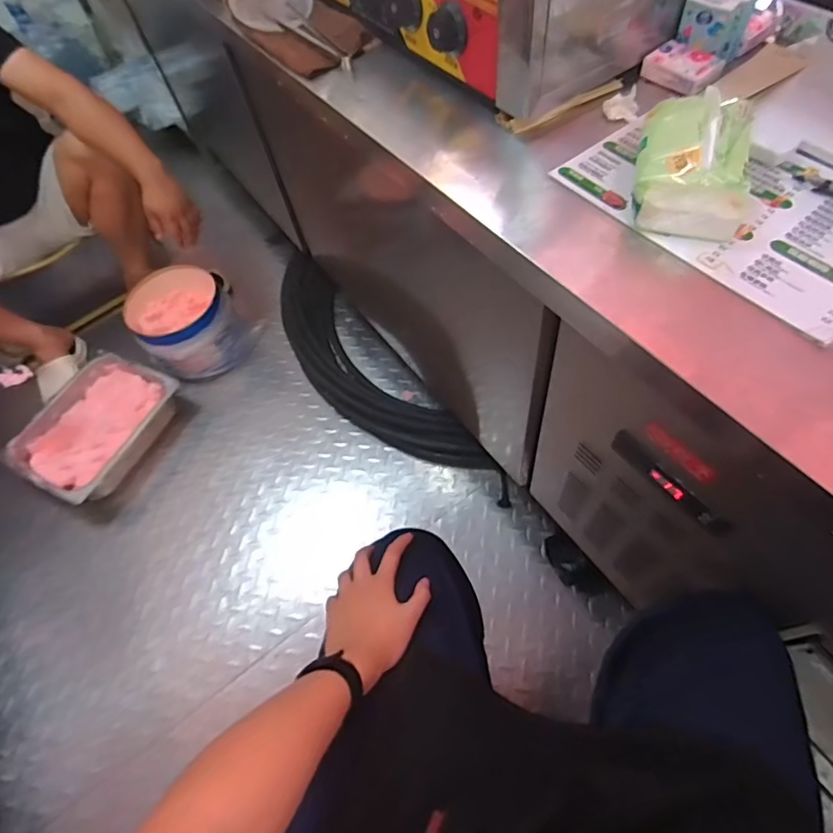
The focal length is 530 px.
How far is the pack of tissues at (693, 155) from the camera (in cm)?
48.8
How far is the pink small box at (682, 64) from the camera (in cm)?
62.8
